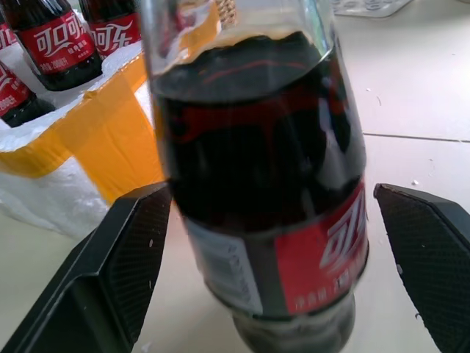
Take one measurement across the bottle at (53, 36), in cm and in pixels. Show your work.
True size ≈ 4.6 cm
Endpoints: (26, 51), (80, 22)
Size in the image = √((80 - 26)² + (51 - 22)²) = 61 px
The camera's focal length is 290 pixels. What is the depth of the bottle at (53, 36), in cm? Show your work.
Depth = focal length · true size / size in the image = 290 · 4.6 / 61 = 21.9 cm
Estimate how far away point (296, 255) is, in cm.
6.4
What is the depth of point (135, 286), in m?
0.066
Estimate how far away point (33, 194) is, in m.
0.151
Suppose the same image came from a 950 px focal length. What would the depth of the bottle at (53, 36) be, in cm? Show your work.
Depth = focal length · true size / size in the image = 950 · 4.6 / 61 = 71.6 cm
